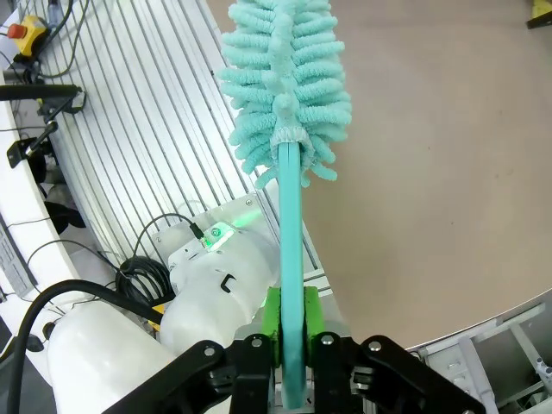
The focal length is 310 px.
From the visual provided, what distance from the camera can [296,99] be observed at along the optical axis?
0.129 m

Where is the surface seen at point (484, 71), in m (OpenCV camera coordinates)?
(0.259, -0.176, 0.293)

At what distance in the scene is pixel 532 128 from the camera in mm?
298

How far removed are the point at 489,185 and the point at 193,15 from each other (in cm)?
54.2

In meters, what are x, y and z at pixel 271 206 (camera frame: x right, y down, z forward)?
(-0.005, -0.013, 0.538)

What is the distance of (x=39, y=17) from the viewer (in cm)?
48.1

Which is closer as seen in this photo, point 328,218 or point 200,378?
point 200,378

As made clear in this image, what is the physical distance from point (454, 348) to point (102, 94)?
1.789m

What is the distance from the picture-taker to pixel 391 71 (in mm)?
320

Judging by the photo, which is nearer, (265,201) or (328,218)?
(328,218)

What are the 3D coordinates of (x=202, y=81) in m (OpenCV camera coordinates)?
(-0.125, -0.230, 0.498)

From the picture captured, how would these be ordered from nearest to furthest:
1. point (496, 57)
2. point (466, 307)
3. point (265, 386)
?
point (265, 386)
point (496, 57)
point (466, 307)

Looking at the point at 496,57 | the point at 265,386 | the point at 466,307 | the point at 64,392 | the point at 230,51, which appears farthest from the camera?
the point at 466,307

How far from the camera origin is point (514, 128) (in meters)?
0.305

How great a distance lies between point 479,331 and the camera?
131.9cm

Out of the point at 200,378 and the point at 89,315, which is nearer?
the point at 200,378

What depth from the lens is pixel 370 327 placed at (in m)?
0.429

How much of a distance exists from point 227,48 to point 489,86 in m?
0.340

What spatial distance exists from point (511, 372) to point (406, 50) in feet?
5.571

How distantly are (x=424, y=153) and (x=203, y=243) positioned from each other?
1.249ft

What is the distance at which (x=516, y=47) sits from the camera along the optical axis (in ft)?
0.885

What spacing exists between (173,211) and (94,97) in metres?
0.300

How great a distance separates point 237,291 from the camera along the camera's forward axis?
42.6 centimetres
